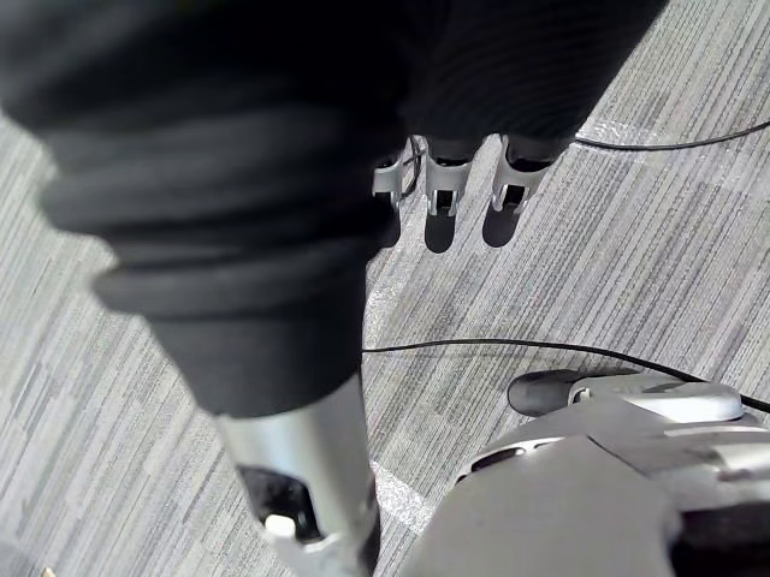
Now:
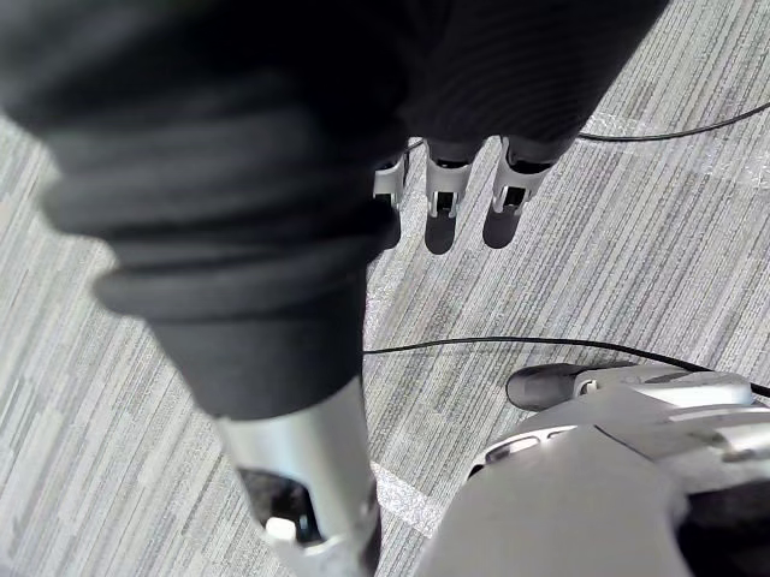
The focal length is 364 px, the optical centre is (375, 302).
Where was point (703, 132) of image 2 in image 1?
[715, 143]
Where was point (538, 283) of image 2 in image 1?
[543, 288]
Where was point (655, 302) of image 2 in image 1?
[661, 312]
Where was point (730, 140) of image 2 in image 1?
[743, 151]
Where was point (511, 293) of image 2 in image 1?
[516, 298]
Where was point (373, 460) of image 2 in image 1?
[372, 459]
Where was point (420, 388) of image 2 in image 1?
[422, 389]
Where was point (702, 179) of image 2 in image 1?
[712, 190]
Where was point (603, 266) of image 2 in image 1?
[609, 274]
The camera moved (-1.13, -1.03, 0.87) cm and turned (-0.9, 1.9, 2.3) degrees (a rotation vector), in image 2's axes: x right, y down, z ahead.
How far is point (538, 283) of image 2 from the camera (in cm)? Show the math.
Match in image 1: (543, 288)
Lens distortion: small
Corrected for the turn = (543, 288) rotated by (0.9, -1.9, -2.3) degrees = (528, 276)
Shift in x = 528 − 538 = -10 px
Pixels from centre = 528 − 375 = 153 px
Depth = (focal length × move right − pixels from centre × move ahead) ÷ shift = (364 × (-1.13) − 153 × 0.87) ÷ (-10) = (-411.32 − 133.11) ÷ (-10) = -544.43 ÷ (-10) = 54.4 cm
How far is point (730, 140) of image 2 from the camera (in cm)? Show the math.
Match in image 1: (743, 151)
Lens distortion: small
Corrected for the turn = (743, 151) rotated by (0.9, -1.9, -2.3) degrees = (716, 135)
Shift in x = 716 − 730 = -14 px
Pixels from centre = 716 − 375 = 341 px
Depth = (focal length × move right − pixels from centre × move ahead) ÷ shift = (364 × (-1.13) − 341 × 0.87) ÷ (-14) = (-411.32 − 296.67) ÷ (-14) = -707.99 ÷ (-14) = 50.6 cm
